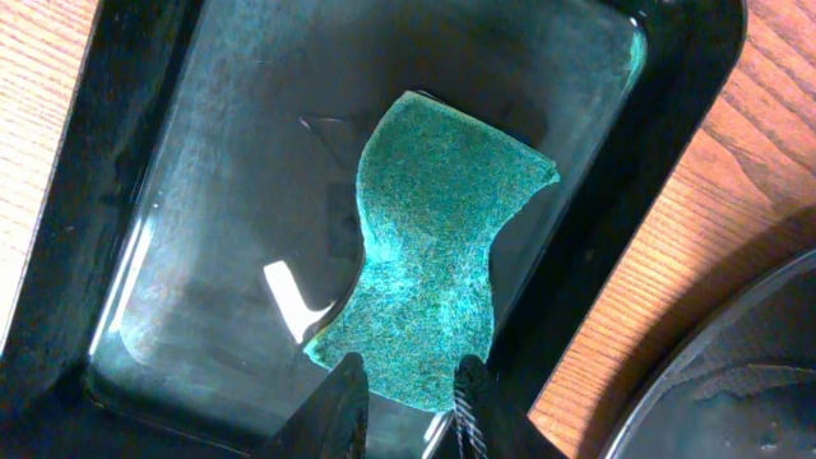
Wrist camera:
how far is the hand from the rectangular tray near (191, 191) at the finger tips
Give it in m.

0.132 metres

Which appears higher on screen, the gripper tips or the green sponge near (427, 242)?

the green sponge near (427, 242)

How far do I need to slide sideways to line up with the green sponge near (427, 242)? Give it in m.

0.007 metres to the right

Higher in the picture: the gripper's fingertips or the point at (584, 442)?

the gripper's fingertips

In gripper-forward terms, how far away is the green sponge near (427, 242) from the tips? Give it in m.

0.076 metres

